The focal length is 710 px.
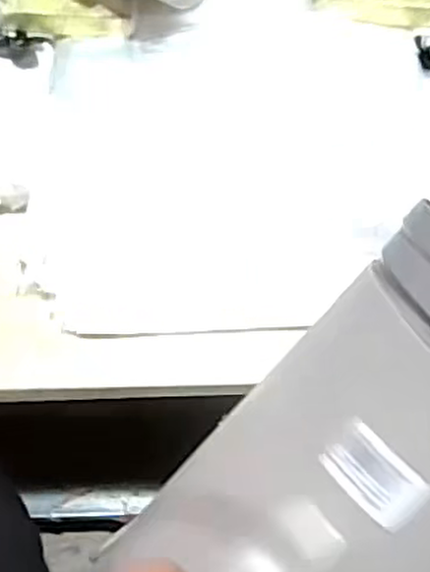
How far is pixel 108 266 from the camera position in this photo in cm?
58.5

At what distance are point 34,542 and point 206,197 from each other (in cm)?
31.8

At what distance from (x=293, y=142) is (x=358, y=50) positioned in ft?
0.477

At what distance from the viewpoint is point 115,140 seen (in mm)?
634

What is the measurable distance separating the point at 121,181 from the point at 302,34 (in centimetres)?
25.7

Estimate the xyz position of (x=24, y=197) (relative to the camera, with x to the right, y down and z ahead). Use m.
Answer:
(-0.165, -0.077, 0.599)

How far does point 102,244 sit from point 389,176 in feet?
0.825

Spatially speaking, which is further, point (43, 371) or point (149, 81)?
point (149, 81)

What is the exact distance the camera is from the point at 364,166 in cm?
64.0

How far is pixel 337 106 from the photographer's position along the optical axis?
682 millimetres

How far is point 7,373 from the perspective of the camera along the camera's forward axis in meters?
0.550

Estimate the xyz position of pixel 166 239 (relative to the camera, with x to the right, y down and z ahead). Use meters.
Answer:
(-0.042, -0.040, 0.605)

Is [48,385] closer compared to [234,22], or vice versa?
[48,385]

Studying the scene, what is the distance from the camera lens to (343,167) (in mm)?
640

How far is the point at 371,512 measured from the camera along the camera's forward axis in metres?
0.284

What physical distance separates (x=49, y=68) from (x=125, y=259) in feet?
0.685

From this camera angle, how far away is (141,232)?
60.3 centimetres

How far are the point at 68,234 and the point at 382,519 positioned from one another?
38.5cm

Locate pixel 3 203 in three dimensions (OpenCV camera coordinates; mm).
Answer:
(-184, -71, 602)

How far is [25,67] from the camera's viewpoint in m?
0.651
